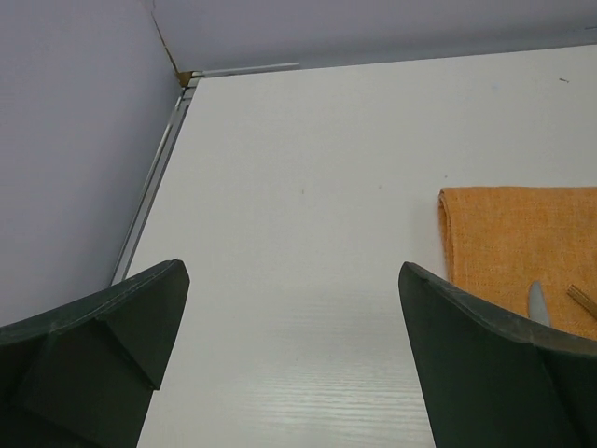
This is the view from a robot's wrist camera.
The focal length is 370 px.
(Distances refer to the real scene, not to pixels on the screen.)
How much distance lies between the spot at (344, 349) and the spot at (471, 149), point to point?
27.6cm

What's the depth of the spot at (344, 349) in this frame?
32.9cm

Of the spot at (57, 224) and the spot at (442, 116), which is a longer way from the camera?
the spot at (442, 116)

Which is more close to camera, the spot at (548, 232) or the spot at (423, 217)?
the spot at (548, 232)

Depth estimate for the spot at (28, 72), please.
36.2cm

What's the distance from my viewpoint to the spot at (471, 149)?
42.8cm

